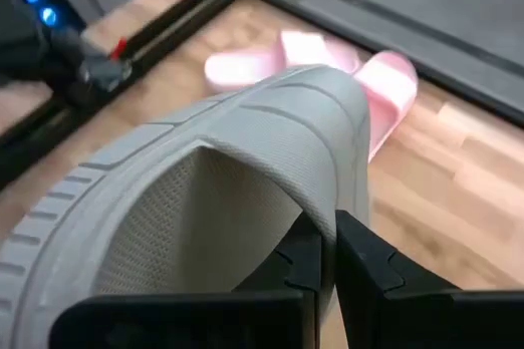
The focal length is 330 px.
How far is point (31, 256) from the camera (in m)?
0.07
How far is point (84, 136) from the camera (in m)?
0.52
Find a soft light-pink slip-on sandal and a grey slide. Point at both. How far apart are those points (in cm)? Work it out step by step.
Soft light-pink slip-on sandal: pixel (241, 67), depth ≈ 53.4 cm
Grey slide: pixel (166, 218), depth ≈ 10.5 cm
Offset in the image plane ≈ 18.5 cm
Depth offset = 53.4 - 10.5 = 42.9 cm
Distance = √(offset in the image plane² + depth offset²) = √(18.5² + 42.9²) = 46.7 cm
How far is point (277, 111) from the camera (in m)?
0.12
